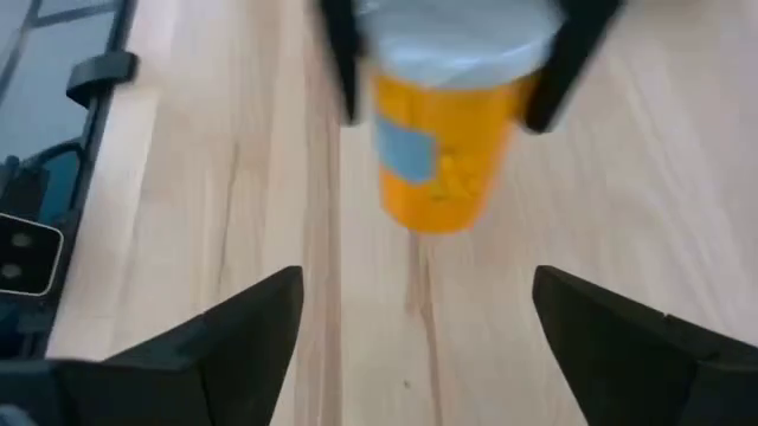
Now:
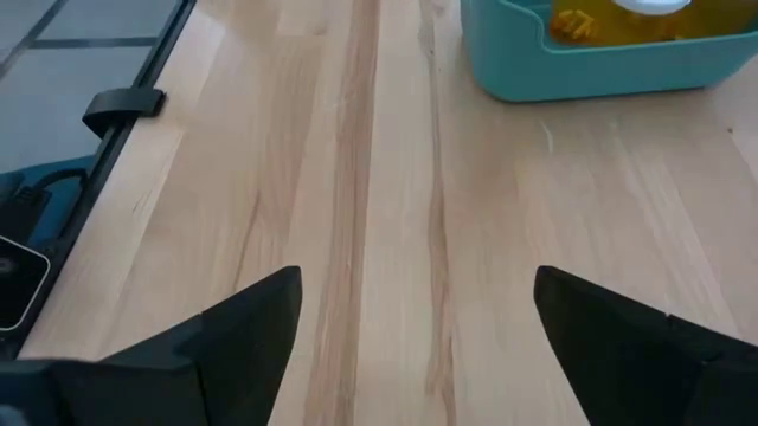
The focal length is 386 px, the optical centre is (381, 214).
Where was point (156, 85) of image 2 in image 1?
[127, 47]
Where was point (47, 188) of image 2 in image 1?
[44, 167]
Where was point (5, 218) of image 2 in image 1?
[11, 198]
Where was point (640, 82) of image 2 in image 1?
out of view
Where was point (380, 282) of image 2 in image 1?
[358, 216]
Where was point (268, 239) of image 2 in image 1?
[250, 188]
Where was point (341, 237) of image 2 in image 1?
[318, 176]
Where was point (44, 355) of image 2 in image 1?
[76, 313]
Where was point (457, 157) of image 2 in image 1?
hidden
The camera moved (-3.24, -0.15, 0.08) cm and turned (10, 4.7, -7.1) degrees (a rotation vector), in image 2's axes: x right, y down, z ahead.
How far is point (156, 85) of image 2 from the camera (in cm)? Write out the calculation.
In image 1: (127, 47)
Lens distortion: small
Corrected for the turn = (127, 47) rotated by (-10, -4.7, 7.1) degrees = (117, 84)
Disparity in x = 117 − 156 = -39 px
Pixels from centre = 117 − 381 = -264 px
Depth = (focal length × move right − pixels from centre × move ahead) / disparity = (386 × (-3.24) − (-264) × 0.08) / (-39) = (-1250.64 − (-21.12)) / (-39) = -1229.52 / (-39) = 31.5 cm
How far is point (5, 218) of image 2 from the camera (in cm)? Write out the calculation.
In image 1: (11, 198)
Lens distortion: small
Corrected for the turn = (11, 198) rotated by (-10, -4.7, 7.1) degrees = (-53, 215)
Disparity in x = -53 − 5 = -58 px
Pixels from centre = -53 − 381 = -434 px
Depth = (focal length × move right − pixels from centre × move ahead) / disparity = (386 × (-3.24) − (-434) × 0.08) / (-58) = (-1250.64 − (-34.72)) / (-58) = -1215.92 / (-58) = 21.0 cm
